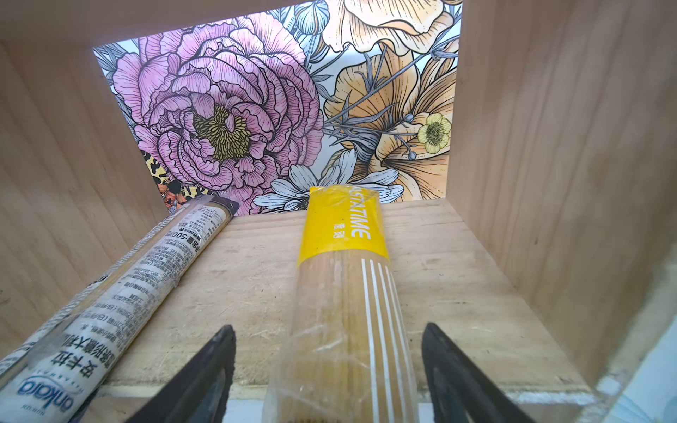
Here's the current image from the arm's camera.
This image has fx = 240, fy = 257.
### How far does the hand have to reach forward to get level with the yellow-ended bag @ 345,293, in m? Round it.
0.04 m

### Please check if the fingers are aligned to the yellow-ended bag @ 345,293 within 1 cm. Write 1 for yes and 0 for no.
0

